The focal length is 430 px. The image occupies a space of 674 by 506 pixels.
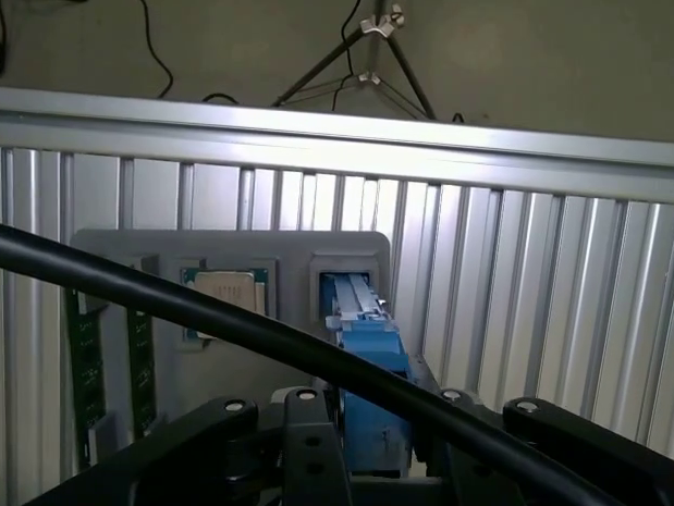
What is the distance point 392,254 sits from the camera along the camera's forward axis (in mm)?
279

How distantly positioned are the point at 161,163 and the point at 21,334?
6.05 inches

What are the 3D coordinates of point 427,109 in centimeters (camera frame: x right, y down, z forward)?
(19.1, -30.3, 90.3)

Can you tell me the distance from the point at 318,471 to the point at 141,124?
0.862 ft

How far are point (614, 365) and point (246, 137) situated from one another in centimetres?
28.7

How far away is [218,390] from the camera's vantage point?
0.938 ft

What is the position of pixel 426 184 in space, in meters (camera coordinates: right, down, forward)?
(0.057, -0.044, 0.274)

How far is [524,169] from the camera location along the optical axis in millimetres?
272

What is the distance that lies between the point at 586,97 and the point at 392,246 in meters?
1.107

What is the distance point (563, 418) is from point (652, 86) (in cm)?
135.0

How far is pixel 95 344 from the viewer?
0.914ft

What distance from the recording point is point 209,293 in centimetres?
26.2

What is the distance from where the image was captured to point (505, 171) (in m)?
0.272

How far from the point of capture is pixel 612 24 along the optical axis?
1094mm

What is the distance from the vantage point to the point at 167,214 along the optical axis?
278mm

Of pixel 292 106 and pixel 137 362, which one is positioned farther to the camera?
pixel 292 106

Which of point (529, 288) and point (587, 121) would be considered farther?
point (587, 121)

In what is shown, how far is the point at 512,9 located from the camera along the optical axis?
3.590 ft

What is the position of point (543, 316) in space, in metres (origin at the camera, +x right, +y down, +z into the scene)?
(0.137, 0.042, 0.281)

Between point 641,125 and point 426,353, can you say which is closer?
point 426,353

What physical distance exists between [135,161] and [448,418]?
26.1 cm
